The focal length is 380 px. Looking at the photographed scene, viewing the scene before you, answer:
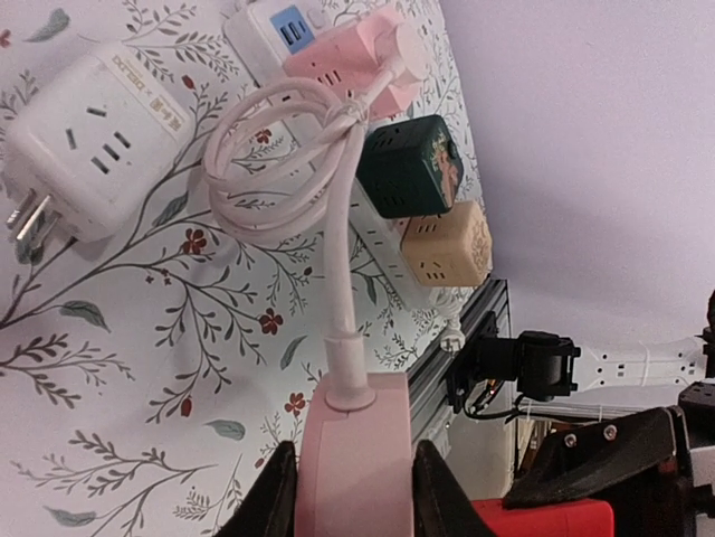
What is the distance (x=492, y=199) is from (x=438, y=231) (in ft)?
1.26

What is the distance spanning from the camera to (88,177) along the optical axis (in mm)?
103

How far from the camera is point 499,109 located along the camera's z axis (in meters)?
0.59

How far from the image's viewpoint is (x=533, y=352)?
1.465 ft

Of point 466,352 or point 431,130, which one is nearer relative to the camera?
point 431,130

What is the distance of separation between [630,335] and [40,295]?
0.83 metres

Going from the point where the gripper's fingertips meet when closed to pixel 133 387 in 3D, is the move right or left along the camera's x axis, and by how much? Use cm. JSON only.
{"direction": "left", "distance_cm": 11.1}

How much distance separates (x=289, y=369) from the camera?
0.823 ft

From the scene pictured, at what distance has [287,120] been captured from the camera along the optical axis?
0.26m

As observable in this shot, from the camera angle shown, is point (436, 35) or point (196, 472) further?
point (436, 35)

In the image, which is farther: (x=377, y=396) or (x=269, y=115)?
(x=269, y=115)

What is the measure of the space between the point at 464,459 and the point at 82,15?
25.61 inches

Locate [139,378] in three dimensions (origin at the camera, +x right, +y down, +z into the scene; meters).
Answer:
(-0.108, 0.058, 0.166)

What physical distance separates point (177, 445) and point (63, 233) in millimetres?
125

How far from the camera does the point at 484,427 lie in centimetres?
58.6

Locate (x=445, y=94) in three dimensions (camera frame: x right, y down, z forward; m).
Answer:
(0.132, -0.243, 0.502)

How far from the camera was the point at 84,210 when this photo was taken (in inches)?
4.14

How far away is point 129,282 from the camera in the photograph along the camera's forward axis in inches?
6.51

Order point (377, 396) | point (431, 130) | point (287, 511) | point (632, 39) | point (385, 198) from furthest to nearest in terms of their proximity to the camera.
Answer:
point (632, 39)
point (385, 198)
point (431, 130)
point (377, 396)
point (287, 511)

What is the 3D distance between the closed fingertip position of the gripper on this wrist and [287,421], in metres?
0.17

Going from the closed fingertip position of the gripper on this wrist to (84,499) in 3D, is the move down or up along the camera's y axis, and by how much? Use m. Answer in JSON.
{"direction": "down", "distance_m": 0.063}

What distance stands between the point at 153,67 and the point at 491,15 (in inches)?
23.85

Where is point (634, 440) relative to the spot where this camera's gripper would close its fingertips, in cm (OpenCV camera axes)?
(10.5, 1.3, 1.3)

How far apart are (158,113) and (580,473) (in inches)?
7.80

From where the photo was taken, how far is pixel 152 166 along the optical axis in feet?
0.40

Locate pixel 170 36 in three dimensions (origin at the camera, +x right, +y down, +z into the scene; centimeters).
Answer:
(-10.7, -13.3, 17.9)

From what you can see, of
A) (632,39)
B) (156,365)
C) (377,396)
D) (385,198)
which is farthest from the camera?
(632,39)
